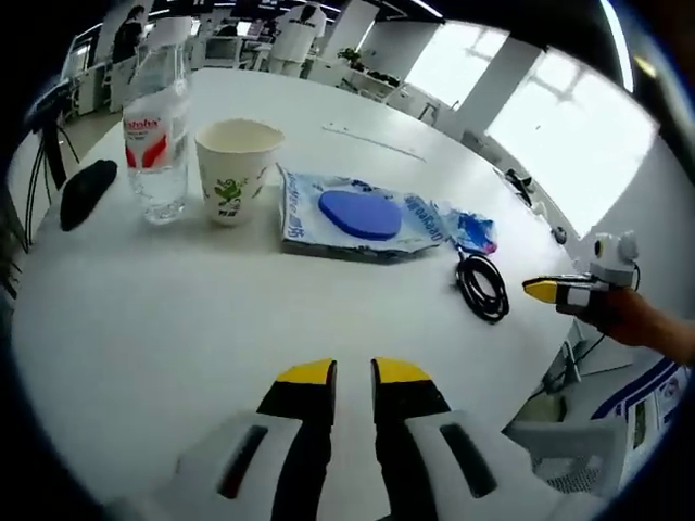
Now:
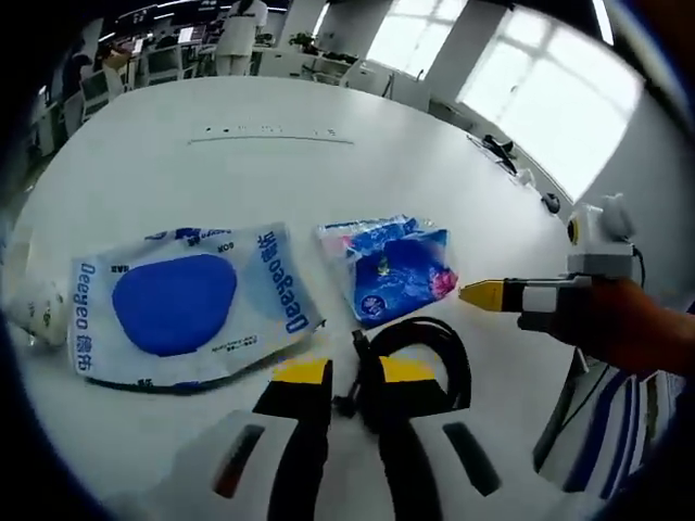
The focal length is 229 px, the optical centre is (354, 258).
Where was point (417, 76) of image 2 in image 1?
[452, 106]
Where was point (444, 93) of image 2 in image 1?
[475, 126]
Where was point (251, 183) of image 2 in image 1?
[381, 169]
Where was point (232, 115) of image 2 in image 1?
[339, 118]
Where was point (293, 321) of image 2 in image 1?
[435, 236]
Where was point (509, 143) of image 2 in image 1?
[528, 179]
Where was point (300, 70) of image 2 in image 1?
[340, 82]
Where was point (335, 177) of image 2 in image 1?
[423, 180]
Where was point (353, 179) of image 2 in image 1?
[433, 184]
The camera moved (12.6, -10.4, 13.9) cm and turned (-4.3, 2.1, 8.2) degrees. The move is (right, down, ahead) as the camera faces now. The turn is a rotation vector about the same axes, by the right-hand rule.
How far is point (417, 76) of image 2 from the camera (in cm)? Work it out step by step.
In image 1: (452, 106)
Lens distortion: too large to triangulate
Estimated depth ≈ 234.1 cm
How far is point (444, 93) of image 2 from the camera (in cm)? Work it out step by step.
In image 1: (475, 126)
Lens distortion: too large to triangulate
Estimated depth ≈ 211.6 cm
